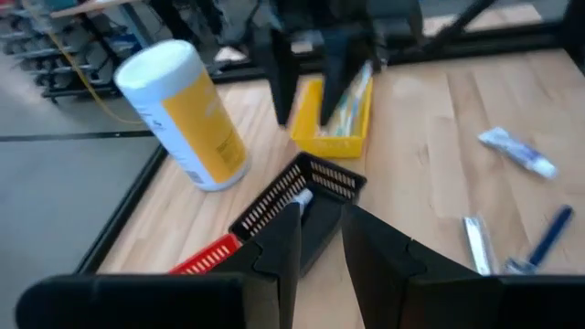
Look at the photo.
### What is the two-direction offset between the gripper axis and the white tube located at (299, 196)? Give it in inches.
left 0.2 and down 5.0

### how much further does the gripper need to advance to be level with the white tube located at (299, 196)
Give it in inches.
11.2

